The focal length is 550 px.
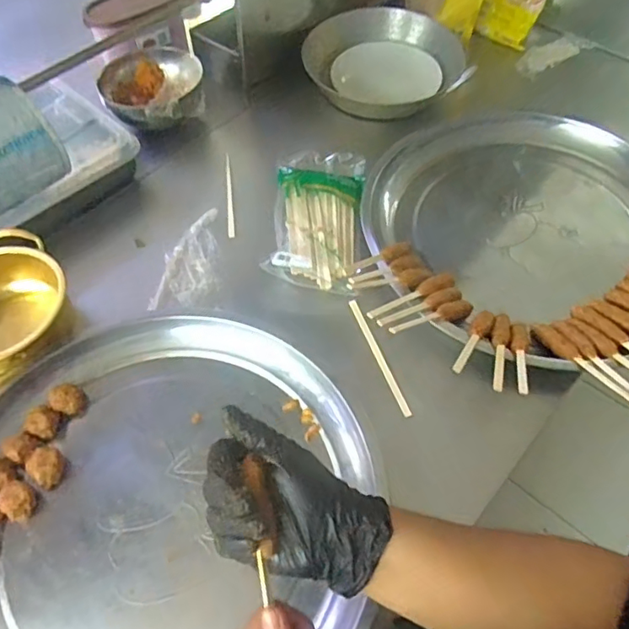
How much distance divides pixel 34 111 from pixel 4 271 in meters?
0.41

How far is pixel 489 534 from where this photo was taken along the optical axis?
0.41 m

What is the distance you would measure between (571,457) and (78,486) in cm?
159.0

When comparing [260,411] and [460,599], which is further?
[260,411]

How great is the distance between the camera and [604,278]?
0.80 meters

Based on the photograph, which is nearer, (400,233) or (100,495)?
(100,495)

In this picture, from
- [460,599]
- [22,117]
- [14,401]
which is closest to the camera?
[460,599]

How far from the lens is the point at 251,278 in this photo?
2.611 ft

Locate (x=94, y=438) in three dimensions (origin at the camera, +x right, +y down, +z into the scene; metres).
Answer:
(-0.263, 0.149, 0.655)

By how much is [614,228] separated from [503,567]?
1.986 feet

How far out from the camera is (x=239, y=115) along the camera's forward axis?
1008mm

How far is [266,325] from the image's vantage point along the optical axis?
0.77 meters

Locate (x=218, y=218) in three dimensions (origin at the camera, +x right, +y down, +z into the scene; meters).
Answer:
(-0.147, -0.147, 0.839)

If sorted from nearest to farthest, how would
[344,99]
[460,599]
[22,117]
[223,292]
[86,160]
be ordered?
[460,599], [22,117], [223,292], [86,160], [344,99]

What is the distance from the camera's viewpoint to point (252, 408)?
673mm

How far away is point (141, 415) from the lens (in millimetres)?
668

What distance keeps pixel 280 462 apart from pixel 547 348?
0.45m

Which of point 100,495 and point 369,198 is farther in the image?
point 369,198

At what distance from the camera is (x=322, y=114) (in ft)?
3.22

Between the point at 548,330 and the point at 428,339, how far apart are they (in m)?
0.15

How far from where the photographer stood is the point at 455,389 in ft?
2.20

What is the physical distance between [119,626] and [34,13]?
1.26m

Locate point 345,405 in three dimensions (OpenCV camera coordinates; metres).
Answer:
(0.035, 0.104, 0.628)
